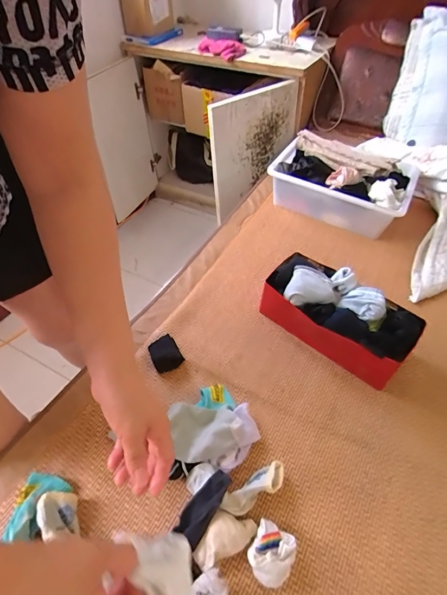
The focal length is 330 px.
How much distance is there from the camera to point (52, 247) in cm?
35.7

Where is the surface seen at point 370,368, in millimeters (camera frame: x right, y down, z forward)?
(255, 123, 583)

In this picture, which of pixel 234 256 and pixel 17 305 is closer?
pixel 17 305

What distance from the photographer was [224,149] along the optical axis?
3.631ft

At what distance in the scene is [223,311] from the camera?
72.3 centimetres

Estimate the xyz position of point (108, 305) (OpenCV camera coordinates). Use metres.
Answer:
(-0.122, 0.008, 0.357)

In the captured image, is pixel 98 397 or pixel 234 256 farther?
pixel 234 256

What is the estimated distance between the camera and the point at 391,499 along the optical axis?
494mm

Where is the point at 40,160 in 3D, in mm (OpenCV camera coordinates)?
(-172, -130, 316)

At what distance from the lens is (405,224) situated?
92.4cm

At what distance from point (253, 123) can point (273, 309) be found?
72.5 cm

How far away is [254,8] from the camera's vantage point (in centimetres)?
128.6

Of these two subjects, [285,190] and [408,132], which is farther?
[408,132]

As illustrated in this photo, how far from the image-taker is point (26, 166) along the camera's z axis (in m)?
0.326

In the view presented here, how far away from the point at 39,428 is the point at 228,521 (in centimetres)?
32.5

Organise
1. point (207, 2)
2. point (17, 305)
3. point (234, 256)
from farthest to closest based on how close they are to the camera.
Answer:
point (207, 2) > point (234, 256) > point (17, 305)

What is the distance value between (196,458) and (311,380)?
0.254 meters

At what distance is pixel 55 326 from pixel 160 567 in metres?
0.437

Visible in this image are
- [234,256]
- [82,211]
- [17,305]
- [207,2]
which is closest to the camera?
[82,211]

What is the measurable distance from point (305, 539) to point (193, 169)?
1530 millimetres

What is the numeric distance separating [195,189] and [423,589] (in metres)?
1.579

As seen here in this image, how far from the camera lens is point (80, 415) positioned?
56.2 centimetres

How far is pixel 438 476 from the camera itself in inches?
20.15
